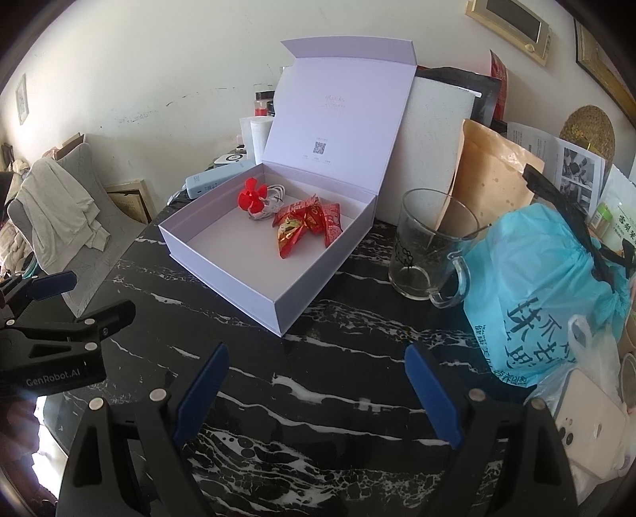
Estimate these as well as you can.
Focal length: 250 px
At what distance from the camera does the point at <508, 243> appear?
About 0.173 m
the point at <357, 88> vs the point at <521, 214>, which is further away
The point at <357, 88>
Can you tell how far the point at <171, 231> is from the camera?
About 0.306 m
